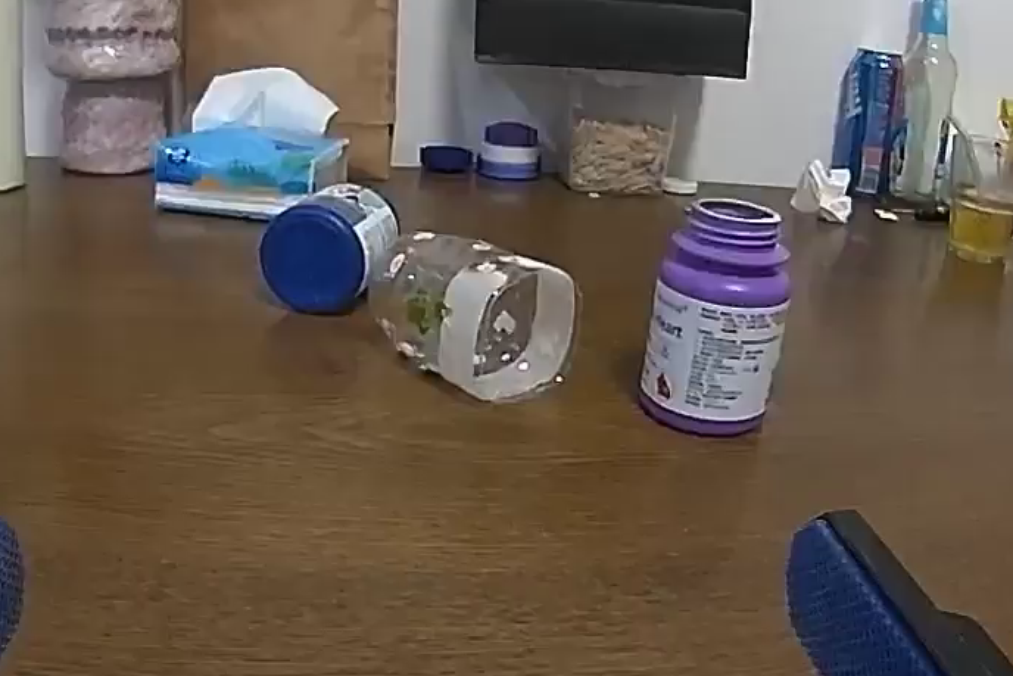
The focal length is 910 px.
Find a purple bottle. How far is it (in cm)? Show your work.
Pixel: (713, 320)
Edges: (697, 435), (739, 199)
Size in pixels = √((739 − 697)² + (435 − 199)²) = 240 px
Real size ≈ 10.8 cm
Distance from the camera = focal length × real size ÷ size in pixels = 910 × 10.8 ÷ 240 = 41.0 cm
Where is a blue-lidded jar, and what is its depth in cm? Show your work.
Pixel: (327, 249)
Edges: (268, 291), (393, 210)
Size in pixels = √((393 − 268)² + (291 − 210)²) = 149 px
Real size ≈ 8.6 cm
Distance from the camera = focal length × real size ÷ size in pixels = 910 × 8.6 ÷ 149 = 52.5 cm
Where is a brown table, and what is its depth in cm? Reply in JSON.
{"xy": [264, 564], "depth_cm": 29.1}
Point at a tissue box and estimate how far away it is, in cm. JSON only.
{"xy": [249, 158], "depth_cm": 68.1}
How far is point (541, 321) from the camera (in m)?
0.426
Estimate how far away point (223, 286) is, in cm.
54.8
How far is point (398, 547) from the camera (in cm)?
30.6
